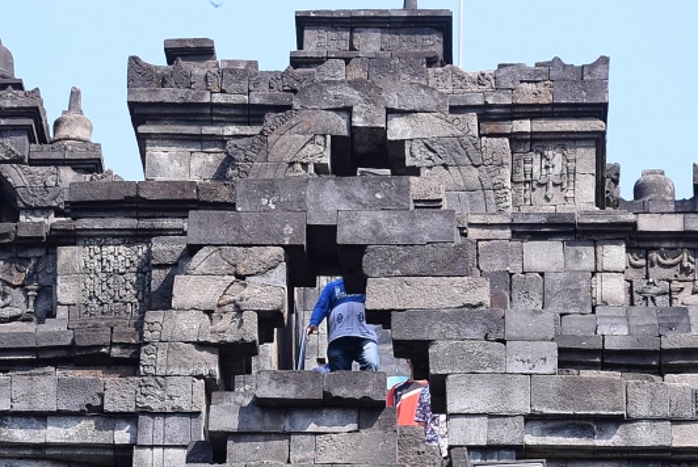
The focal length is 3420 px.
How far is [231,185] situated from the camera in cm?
4343

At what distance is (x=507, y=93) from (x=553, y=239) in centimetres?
362

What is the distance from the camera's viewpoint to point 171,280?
4140cm

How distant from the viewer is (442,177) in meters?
44.1

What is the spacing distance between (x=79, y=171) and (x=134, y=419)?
1610 cm

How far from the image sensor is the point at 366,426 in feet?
119

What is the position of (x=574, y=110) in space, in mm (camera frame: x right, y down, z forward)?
(3186, -1737, 48487)

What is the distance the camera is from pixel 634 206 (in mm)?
51270

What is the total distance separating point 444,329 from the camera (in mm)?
39768

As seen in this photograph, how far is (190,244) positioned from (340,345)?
2.68 metres

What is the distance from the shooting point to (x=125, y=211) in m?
45.3

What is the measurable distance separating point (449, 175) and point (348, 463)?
992 centimetres

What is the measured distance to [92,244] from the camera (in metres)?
45.5

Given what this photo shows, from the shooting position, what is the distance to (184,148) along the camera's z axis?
162 ft

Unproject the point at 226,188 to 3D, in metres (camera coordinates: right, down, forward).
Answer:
(-1.56, -0.58, 43.49)

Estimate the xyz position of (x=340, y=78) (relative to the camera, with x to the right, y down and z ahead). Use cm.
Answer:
(-11, -198, 4361)

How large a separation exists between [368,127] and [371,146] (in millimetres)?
385

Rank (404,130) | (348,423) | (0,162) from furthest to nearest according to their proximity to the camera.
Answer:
(0,162) → (404,130) → (348,423)

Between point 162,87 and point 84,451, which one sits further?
point 162,87

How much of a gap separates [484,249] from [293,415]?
8.98 meters

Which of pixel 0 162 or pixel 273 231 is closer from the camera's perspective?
pixel 273 231

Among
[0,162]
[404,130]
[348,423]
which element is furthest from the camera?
[0,162]

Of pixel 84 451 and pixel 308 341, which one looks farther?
pixel 308 341
